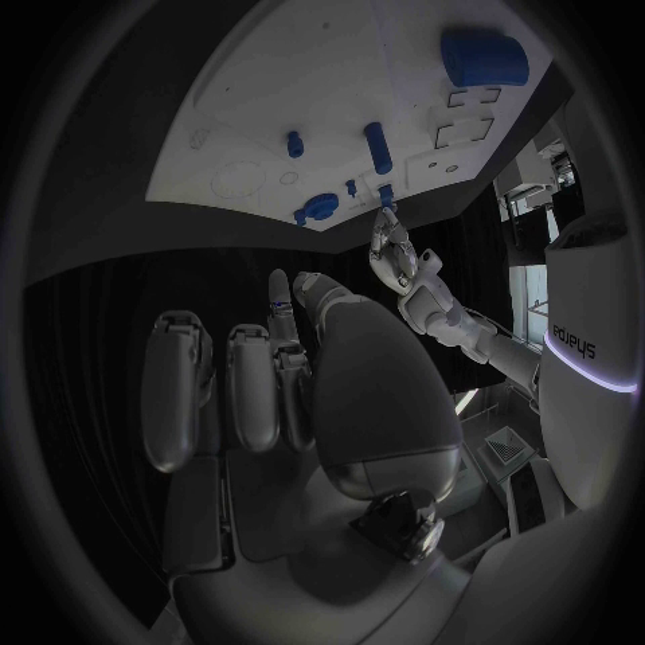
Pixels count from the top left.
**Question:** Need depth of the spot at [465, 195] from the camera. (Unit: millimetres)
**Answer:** roughly 355 mm

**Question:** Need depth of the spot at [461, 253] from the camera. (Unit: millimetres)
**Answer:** roughly 1093 mm

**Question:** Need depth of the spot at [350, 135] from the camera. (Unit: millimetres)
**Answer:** roughly 130 mm

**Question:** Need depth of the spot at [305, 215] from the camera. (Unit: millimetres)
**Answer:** roughly 290 mm

